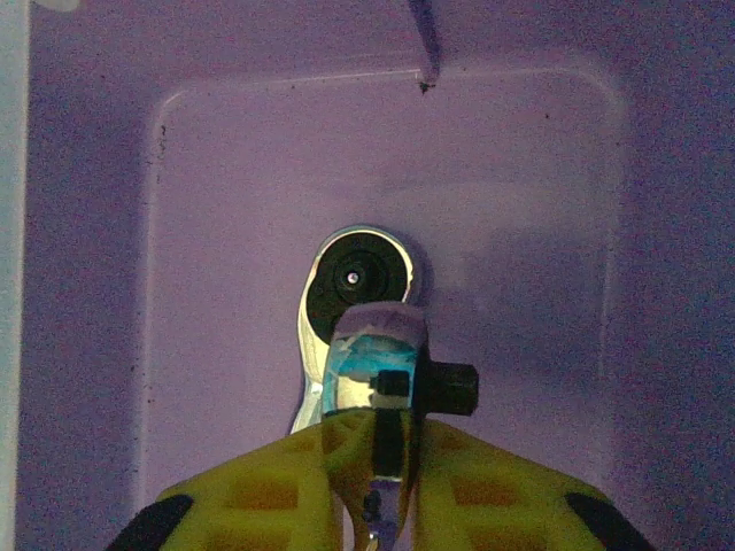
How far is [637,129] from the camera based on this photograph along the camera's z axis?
103 mm

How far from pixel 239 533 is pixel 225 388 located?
3.35 inches

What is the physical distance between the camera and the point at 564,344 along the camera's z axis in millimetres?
109

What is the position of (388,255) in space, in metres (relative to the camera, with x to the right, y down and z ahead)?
(0.005, -0.006, 0.113)

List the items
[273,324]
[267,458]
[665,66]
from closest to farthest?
1. [267,458]
2. [665,66]
3. [273,324]

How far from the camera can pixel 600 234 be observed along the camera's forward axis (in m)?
0.11

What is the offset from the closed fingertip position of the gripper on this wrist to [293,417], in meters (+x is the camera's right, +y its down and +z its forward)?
(-0.024, 0.005, 0.038)

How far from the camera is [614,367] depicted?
10.5 centimetres

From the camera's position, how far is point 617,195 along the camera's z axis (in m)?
0.11

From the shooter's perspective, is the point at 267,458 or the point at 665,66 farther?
the point at 665,66

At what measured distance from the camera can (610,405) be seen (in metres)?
0.11

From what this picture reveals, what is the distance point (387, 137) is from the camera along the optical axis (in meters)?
0.12

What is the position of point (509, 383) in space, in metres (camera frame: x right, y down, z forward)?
(0.035, 0.026, 0.114)

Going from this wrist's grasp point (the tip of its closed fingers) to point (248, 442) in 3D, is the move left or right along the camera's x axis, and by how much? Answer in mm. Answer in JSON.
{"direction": "left", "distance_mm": 38}

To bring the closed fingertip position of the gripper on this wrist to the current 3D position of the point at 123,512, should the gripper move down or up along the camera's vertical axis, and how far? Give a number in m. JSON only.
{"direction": "down", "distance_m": 0.043}

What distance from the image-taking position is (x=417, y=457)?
0.243 feet

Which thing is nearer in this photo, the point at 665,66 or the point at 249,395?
the point at 665,66

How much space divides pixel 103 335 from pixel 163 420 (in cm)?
3.4

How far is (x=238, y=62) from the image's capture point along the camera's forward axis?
0.434 ft

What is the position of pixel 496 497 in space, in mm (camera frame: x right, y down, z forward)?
(20, 34, 70)

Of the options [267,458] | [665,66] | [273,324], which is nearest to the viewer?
[267,458]

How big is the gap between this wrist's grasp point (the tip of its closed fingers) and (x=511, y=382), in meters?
0.04

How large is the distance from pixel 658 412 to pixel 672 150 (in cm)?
5.9

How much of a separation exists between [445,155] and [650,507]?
97mm

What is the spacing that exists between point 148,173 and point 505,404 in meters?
0.13

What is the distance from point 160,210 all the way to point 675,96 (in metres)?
0.14

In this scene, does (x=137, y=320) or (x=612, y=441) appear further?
(x=137, y=320)
